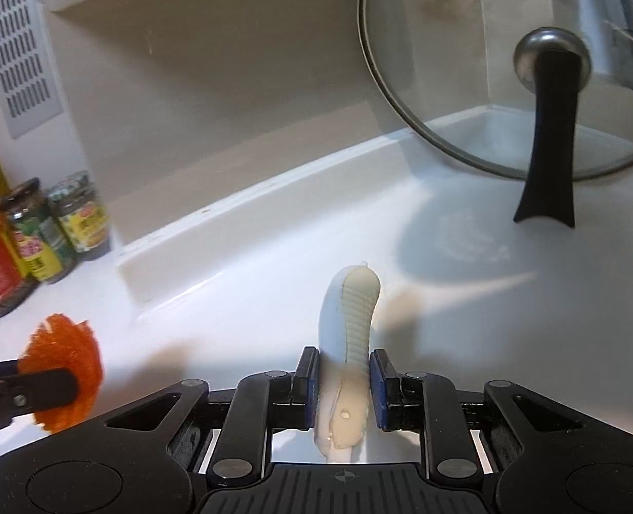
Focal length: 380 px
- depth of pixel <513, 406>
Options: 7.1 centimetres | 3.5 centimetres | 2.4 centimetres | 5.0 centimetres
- 7.1 centimetres
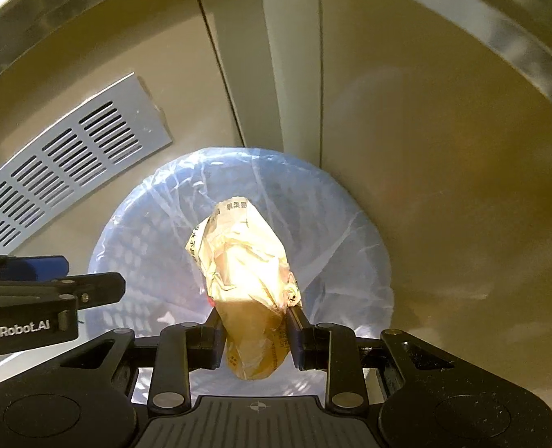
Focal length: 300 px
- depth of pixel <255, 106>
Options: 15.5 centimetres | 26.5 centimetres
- 26.5 centimetres
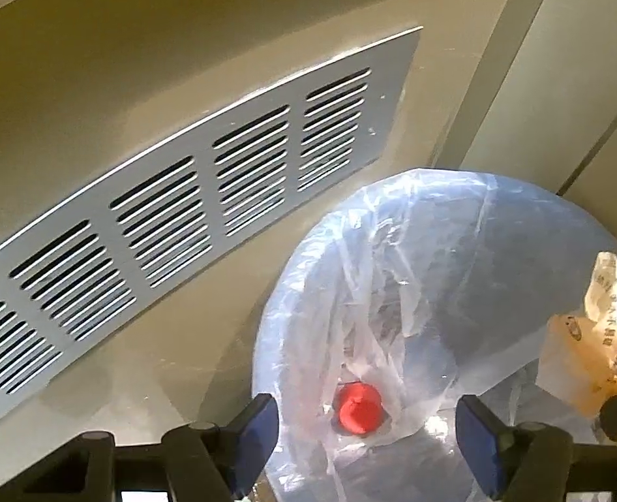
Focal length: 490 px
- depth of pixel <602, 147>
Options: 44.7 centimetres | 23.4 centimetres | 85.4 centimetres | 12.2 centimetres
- 23.4 centimetres
